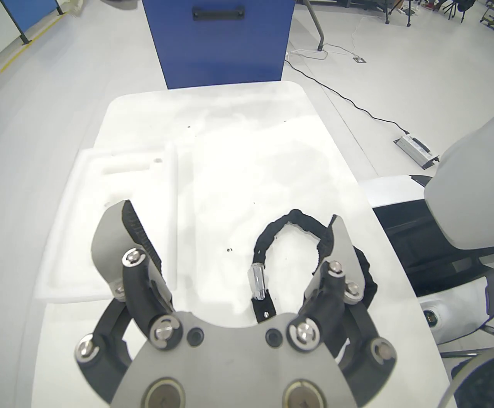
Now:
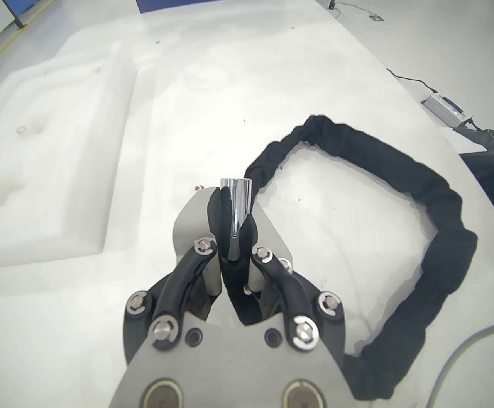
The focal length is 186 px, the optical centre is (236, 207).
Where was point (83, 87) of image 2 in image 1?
[146, 172]
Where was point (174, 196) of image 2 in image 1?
[215, 254]
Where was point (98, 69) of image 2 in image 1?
[155, 158]
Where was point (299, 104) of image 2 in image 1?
[287, 191]
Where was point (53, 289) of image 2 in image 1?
hidden
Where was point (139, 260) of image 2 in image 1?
[199, 294]
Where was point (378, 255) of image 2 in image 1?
hidden
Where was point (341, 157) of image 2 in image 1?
[310, 232]
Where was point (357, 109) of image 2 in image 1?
[323, 196]
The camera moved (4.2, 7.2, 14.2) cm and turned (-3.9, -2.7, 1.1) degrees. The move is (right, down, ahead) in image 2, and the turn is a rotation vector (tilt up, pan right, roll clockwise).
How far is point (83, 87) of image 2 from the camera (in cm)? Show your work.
Same point in image 1: (146, 172)
Lens distortion: too large to triangulate
Depth by eye: about 23.5 cm
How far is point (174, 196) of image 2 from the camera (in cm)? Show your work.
Same point in image 1: (215, 254)
Lens distortion: small
Without the rotation = (215, 254) rotated by (3.9, 2.7, -1.1) degrees = (225, 241)
Disparity in x = 225 - 174 = 51 px
Pixels from centre = 225 - 236 = -11 px
Depth = (focal length * move right - pixels from centre * move ahead) / disparity = (186 * 4.2 - (-11) * 14.2) / 51 = (781.2 - (-156.2)) / 51 = 937.4 / 51 = 18.4 cm
